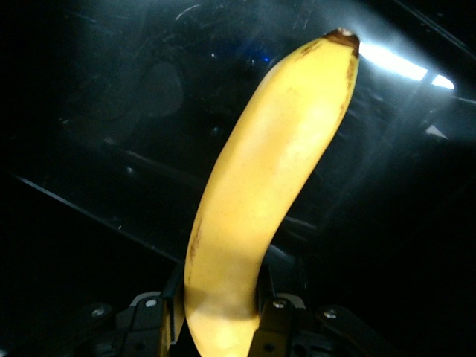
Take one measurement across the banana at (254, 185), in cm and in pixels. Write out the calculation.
Actual size ≈ 3.6 cm
Opposite edges: (212, 168), (293, 201)
Apparent size = sqrt((293 - 212)^2 + (201 - 168)^2) = 87 px
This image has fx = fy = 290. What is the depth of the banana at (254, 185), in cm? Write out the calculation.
Depth = focal length * actual size / apparent size = 290 * 3.6 / 87 = 12.0 cm
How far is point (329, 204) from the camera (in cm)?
19.3
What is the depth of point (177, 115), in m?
0.179
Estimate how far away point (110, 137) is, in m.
0.191
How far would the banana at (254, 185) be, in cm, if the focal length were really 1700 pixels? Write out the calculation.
Depth = focal length * actual size / apparent size = 1700 * 3.6 / 87 = 70.3 cm
